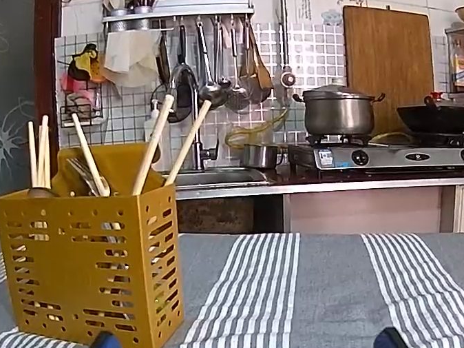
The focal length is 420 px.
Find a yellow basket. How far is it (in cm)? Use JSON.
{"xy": [89, 263], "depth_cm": 32.0}
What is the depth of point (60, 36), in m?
1.511
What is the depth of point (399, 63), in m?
1.689
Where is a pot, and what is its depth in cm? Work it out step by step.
Position in the image: (333, 108)
Opposite edges: (339, 85), (339, 135)
Span in the image = 135 − 85 = 50 px
True span ≈ 16.5 cm
Depth = focal length × true span / span in the image = 420 × 16.5 / 50 = 138.6 cm
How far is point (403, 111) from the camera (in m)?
1.462
